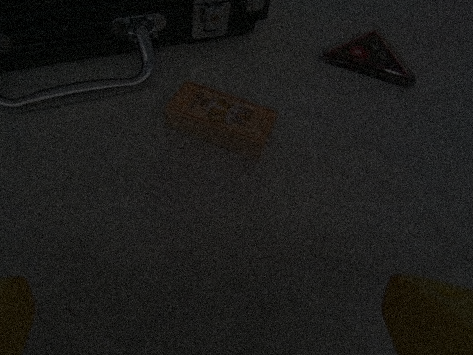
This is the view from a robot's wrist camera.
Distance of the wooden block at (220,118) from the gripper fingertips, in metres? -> 0.119
